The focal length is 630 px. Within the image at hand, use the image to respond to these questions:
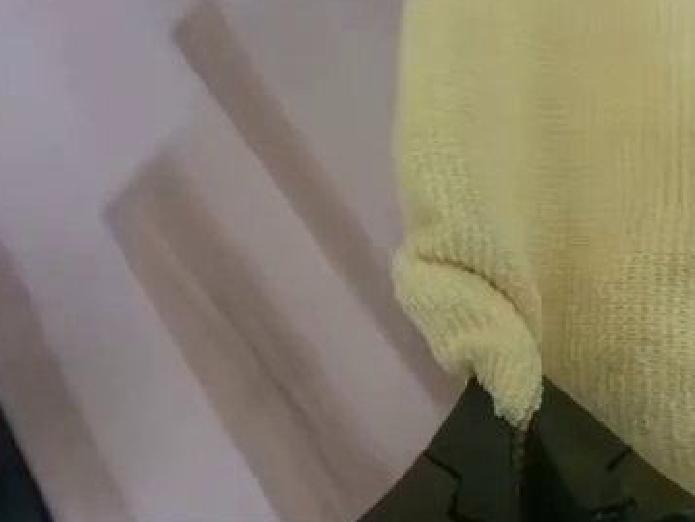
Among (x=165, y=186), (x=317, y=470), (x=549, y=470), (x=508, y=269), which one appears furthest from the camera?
(x=165, y=186)

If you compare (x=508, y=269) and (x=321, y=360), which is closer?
(x=508, y=269)

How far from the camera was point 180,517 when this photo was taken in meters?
0.157

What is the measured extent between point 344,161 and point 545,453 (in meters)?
0.101

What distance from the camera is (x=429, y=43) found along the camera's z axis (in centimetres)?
13.3

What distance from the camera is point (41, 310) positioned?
19.1 cm

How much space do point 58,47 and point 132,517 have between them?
0.143 metres

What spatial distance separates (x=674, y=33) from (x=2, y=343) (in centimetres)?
19.4

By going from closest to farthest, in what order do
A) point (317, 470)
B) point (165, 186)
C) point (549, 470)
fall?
point (549, 470), point (317, 470), point (165, 186)

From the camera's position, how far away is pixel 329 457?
0.144 m

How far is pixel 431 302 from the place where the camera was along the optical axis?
0.115 m

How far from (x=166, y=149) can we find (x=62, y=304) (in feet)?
0.172

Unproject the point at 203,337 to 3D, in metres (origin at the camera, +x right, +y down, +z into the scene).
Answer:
(-0.036, 0.020, 0.165)

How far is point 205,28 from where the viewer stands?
0.186 m

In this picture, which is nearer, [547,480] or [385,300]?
[547,480]

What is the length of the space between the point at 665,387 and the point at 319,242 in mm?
85

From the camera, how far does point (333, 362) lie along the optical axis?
5.83 inches

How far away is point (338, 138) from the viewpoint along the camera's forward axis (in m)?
0.160

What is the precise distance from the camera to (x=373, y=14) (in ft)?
0.535

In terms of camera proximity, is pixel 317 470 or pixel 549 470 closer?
pixel 549 470

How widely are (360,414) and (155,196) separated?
0.279ft

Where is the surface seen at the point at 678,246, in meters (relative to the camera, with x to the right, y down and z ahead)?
(0.064, -0.003, 0.113)

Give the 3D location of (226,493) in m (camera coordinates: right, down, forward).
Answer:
(-0.028, 0.056, 0.153)
